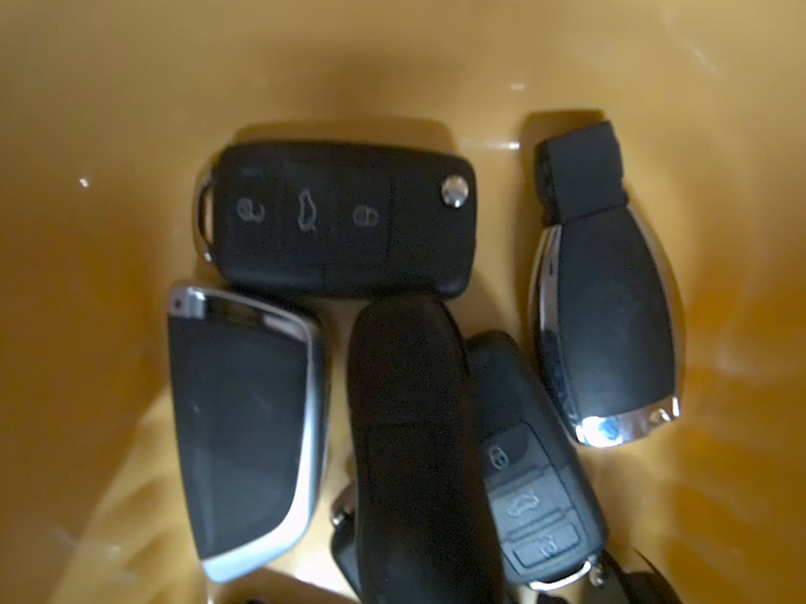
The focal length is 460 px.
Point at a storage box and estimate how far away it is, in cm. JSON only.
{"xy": [793, 297], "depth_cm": 10.0}
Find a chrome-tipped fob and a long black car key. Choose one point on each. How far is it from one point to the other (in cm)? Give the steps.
Chrome-tipped fob: at (605, 311), depth ≈ 11.7 cm
Long black car key: at (423, 475), depth ≈ 9.6 cm
Difference in the image plane ≈ 5.8 cm
Depth difference = 11.7 - 9.6 = 2.1 cm
Distance = sqrt(difference in the image plane^2 + depth difference^2) = sqrt(5.8^2 + 2.1^2) = 6.2 cm
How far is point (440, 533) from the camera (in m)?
0.09
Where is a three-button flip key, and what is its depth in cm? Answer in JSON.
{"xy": [339, 217], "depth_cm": 11.2}
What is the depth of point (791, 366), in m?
0.10
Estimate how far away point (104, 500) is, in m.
0.11
